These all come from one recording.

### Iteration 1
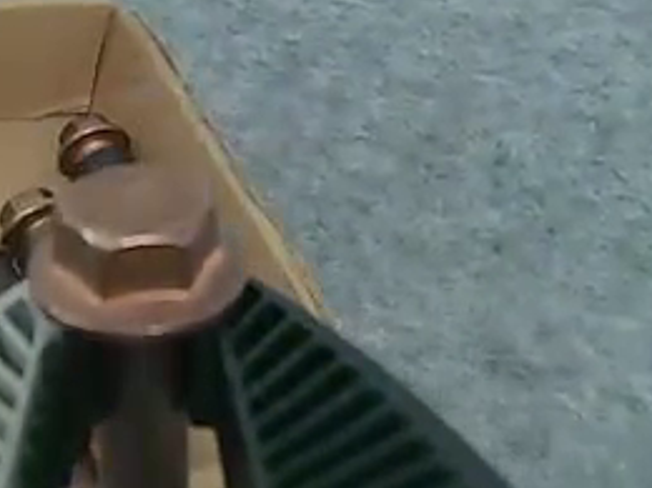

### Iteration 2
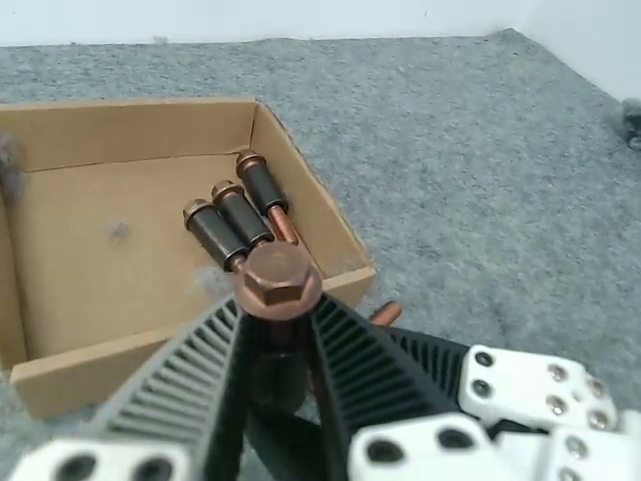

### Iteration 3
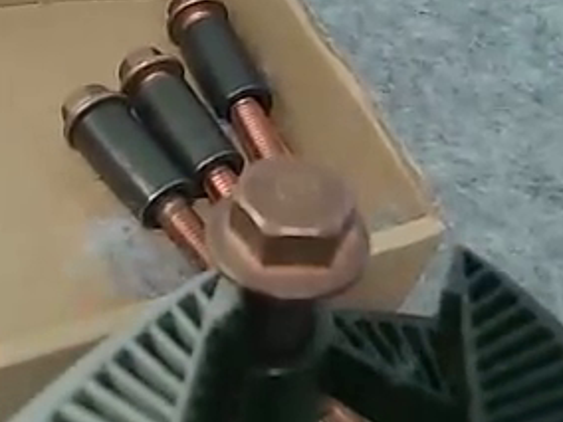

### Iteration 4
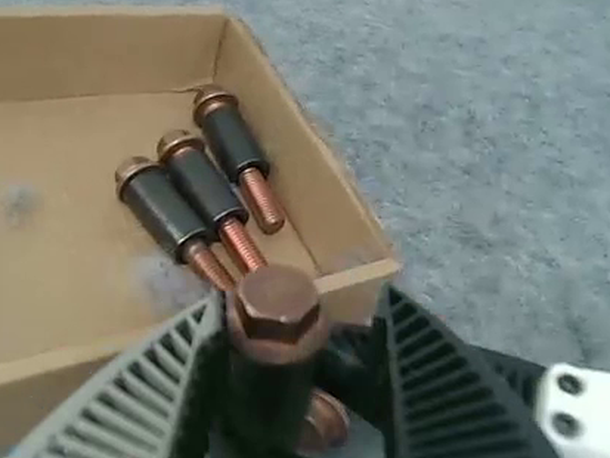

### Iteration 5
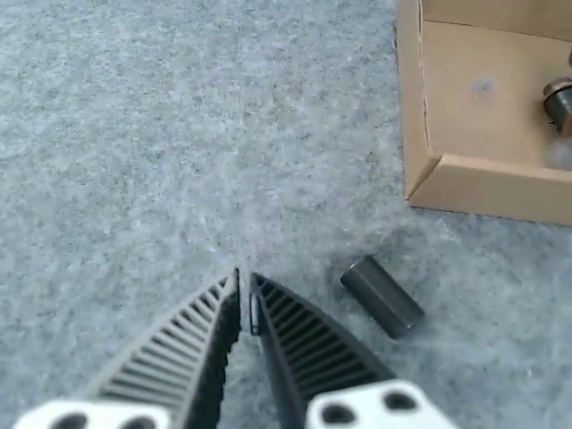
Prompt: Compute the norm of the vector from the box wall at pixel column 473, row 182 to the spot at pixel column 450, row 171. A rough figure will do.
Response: 14 millimetres.

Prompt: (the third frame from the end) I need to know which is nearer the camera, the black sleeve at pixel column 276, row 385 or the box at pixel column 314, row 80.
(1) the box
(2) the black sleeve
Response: 2

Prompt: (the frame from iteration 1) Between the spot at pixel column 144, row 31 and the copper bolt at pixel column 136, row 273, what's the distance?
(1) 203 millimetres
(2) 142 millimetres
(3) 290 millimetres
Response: 1

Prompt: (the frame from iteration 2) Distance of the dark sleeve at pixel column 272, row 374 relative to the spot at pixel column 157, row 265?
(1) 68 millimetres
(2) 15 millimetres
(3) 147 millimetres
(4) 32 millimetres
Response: 3

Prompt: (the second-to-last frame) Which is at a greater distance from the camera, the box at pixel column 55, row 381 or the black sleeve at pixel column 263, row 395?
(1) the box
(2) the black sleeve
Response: 1

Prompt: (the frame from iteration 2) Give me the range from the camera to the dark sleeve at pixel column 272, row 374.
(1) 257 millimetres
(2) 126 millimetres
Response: 2

